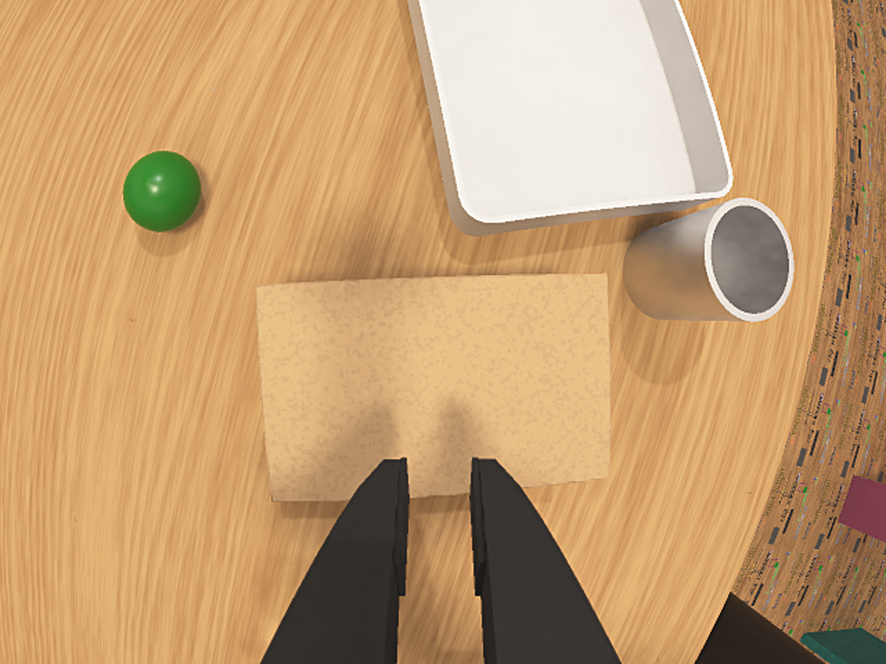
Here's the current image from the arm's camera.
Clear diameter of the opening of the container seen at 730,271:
4.6 centimeters
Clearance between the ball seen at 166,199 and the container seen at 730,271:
21.7 centimeters
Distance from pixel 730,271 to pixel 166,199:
27.4 centimeters
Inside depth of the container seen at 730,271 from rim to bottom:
6.9 centimeters
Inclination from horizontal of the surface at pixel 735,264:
90°
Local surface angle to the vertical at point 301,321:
90°
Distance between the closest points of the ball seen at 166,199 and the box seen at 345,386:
6.0 centimeters
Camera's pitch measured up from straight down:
6°
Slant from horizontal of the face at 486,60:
0°
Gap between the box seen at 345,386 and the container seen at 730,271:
3.9 centimeters
